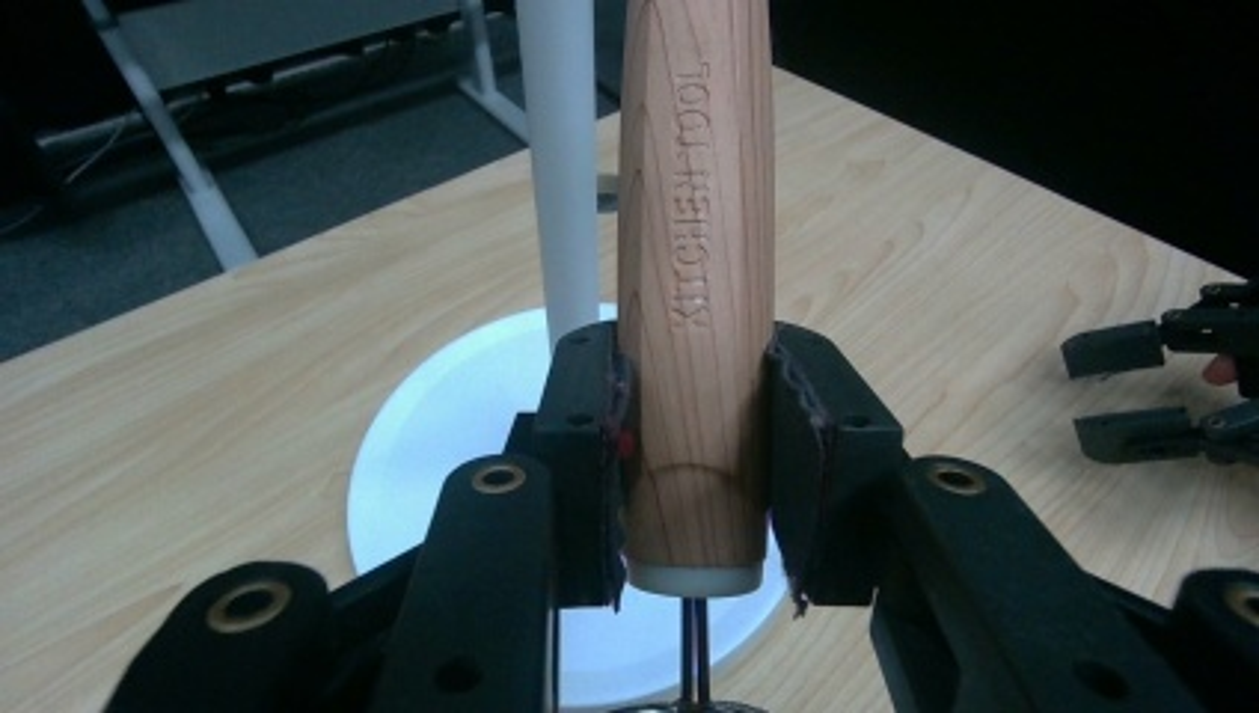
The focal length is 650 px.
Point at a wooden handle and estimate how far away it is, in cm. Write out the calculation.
Location: (696, 111)
Endpoints: (619, 298), (770, 298)
Apparent span = 770 - 619 = 151 px
Physical span ≈ 2.3 cm
Distance = focal length · physical span / apparent span = 650 · 2.3 / 151 = 9.9 cm
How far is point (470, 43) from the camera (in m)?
1.684
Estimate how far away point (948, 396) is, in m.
0.339
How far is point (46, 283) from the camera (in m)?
1.270
